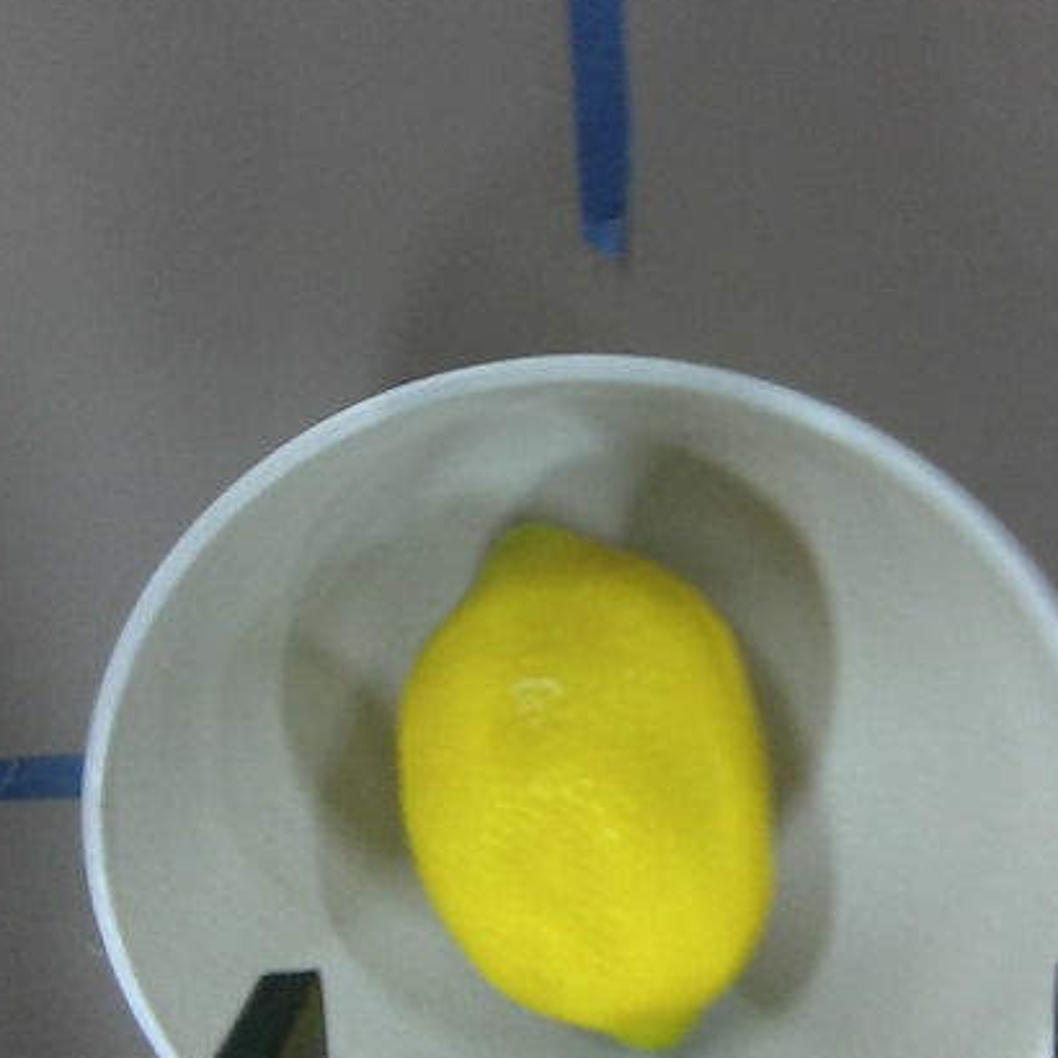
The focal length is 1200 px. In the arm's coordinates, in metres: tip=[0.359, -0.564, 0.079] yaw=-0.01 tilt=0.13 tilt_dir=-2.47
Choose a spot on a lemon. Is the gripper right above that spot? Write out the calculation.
Lemon: pixel (589, 778)
Spot straight below the gripper: (686, 901)
Gap right in the image ≈ -0.014 m
Gap up in the image ≈ 0.021 m
Image right, in the arm's axes = (cos(yaw), sin(yaw)) = (cos(-0.01), sin(-0.01)) = (1.000, -0.010)
Image up, in the arm's axes = (-sin(yaw), cos(yaw)) = (0.010, 1.000)
Move = gap right × image right + gap up × image up = -0.014 × (1.000, -0.010) + 0.021 × (0.010, 1.000) = (-0.014, 0.021) m
Target = tip + move = (0.359, -0.564) + (-0.014, 0.021) = (0.345, -0.543) m
Length of the move = √((-0.014)² + 0.021²) = 0.025 m
Lined up (within 0.02 m)? 0.025 ≥ 0.02, so no
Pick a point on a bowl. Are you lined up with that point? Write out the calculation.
Bowl: pixel (938, 718)
Spot straight below the gripper: (686, 901)
Gap right in the image ≈ 0.044 m
Gap up in the image ≈ 0.019 m
Image right, in the arm's axes = (cos(yaw), sin(yaw)) = (cos(-0.01), sin(-0.01)) = (1.000, -0.010)
Image up, in the arm's axes = (-sin(yaw), cos(yaw)) = (0.010, 1.000)
Move = gap right × image right + gap up × image up = 0.044 × (1.000, -0.010) + 0.019 × (0.010, 1.000) = (0.044, 0.019) m
Target = tip + move = (0.359, -0.564) + (0.044, 0.019) = (0.403, -0.545) m
Length of the move = √(0.044² + 0.019²) = 0.048 m
Lined up (within 0.02 m)? 0.048 ≥ 0.02, so no
